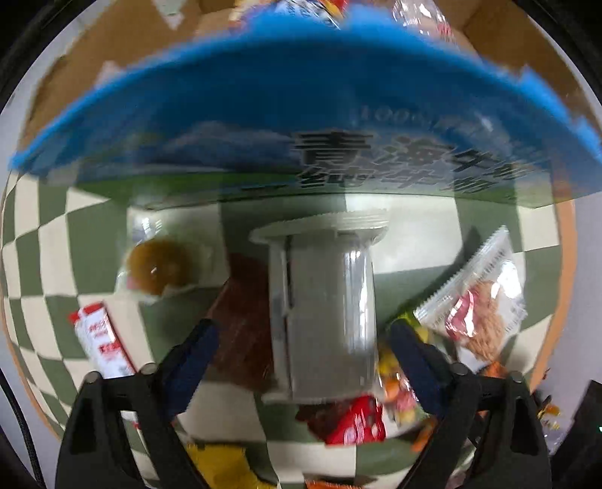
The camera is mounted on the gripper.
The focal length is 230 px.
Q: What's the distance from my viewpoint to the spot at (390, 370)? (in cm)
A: 11.6cm
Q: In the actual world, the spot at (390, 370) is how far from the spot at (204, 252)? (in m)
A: 0.132m
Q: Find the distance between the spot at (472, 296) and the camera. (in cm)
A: 11.4cm
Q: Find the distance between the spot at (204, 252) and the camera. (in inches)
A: 5.1in
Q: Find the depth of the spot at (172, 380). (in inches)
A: 2.5in
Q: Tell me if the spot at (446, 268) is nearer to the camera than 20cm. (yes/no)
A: yes
